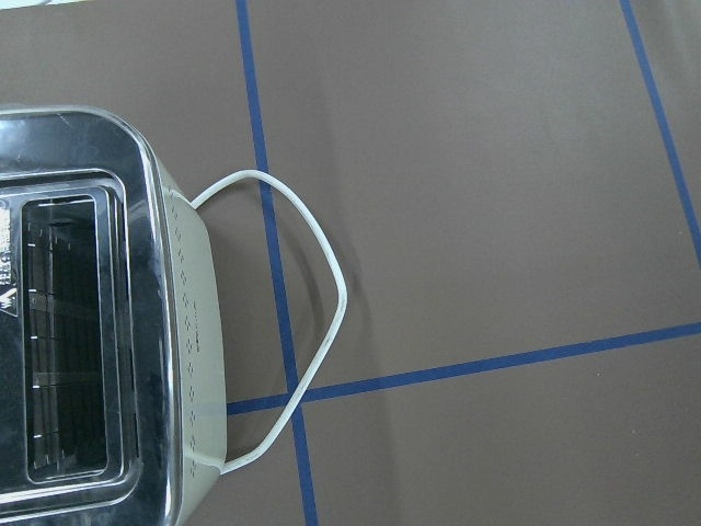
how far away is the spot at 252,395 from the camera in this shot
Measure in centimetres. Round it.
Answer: approx. 43 centimetres
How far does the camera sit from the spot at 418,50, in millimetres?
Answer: approx. 506 millimetres
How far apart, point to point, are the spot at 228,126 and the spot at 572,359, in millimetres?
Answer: approx. 381 millimetres
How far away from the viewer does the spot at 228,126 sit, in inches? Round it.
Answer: approx. 19 inches
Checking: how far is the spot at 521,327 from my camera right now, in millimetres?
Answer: approx. 459 millimetres
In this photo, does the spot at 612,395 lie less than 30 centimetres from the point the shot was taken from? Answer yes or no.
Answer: no
